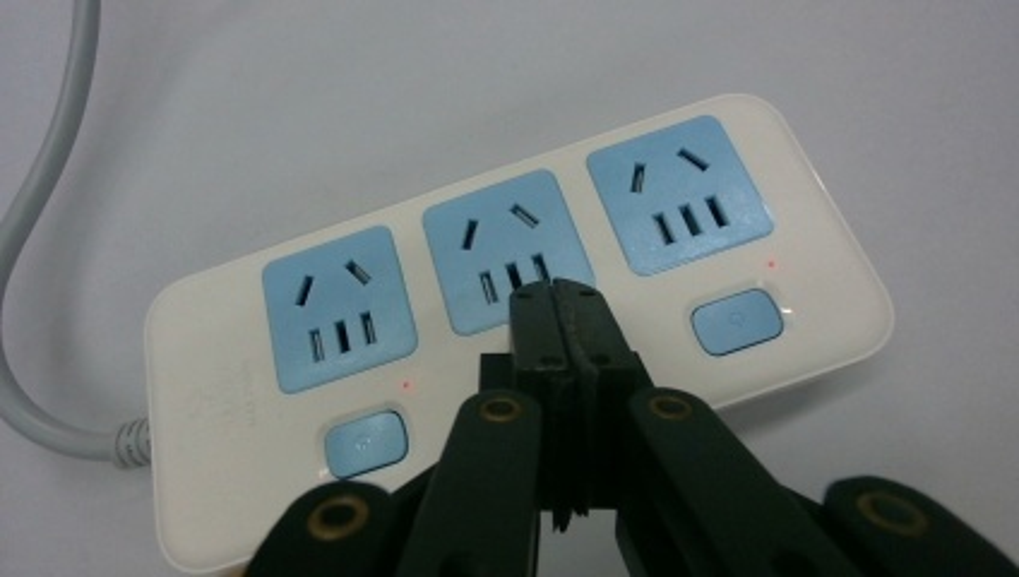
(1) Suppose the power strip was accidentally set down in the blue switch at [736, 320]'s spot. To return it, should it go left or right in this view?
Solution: Left
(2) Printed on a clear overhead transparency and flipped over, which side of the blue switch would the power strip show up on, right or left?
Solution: Right
